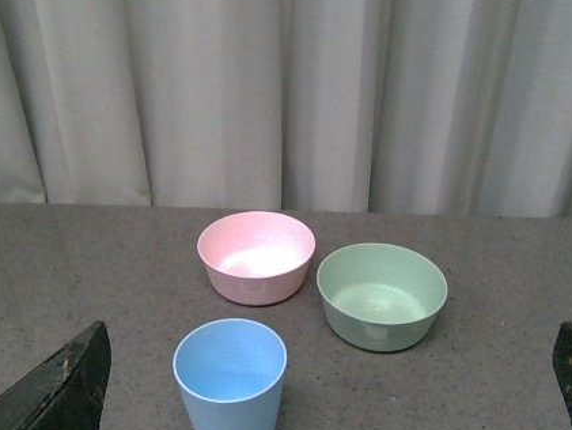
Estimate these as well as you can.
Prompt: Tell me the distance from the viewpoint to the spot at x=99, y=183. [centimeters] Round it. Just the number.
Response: 69

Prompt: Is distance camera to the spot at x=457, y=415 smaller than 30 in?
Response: Yes

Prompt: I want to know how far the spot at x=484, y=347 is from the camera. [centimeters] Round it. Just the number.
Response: 49

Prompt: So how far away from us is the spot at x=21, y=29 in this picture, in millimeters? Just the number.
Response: 609

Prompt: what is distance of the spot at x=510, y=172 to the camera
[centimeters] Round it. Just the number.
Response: 70

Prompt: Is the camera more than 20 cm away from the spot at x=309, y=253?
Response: Yes

